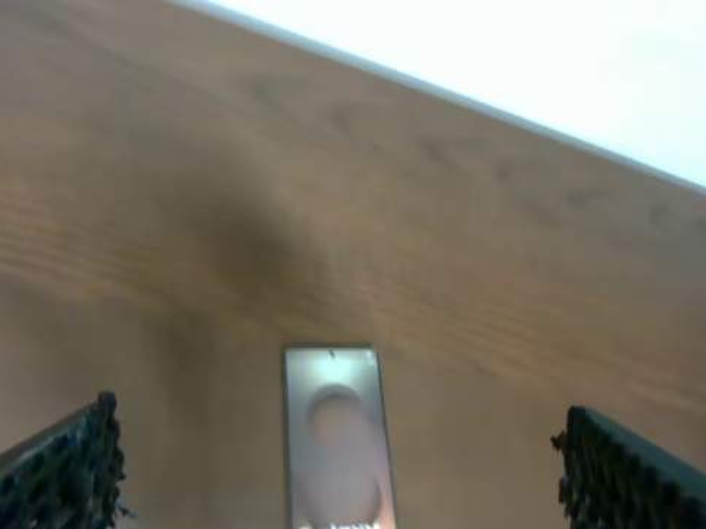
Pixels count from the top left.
the spot at (497, 127) camera distance	59.8cm
point-to-point distance the spot at (497, 155)–the spot at (458, 387)	29.8cm
further back: the spot at (628, 324) or the spot at (458, 387)	The spot at (628, 324)
line length the spot at (628, 324) to the spot at (690, 498)	53.2cm
the spot at (497, 127) ↔ the spot at (256, 269) distance	37.5cm
the spot at (497, 155) camera depth	57.3cm
estimated depth of the spot at (19, 440)	29.0cm
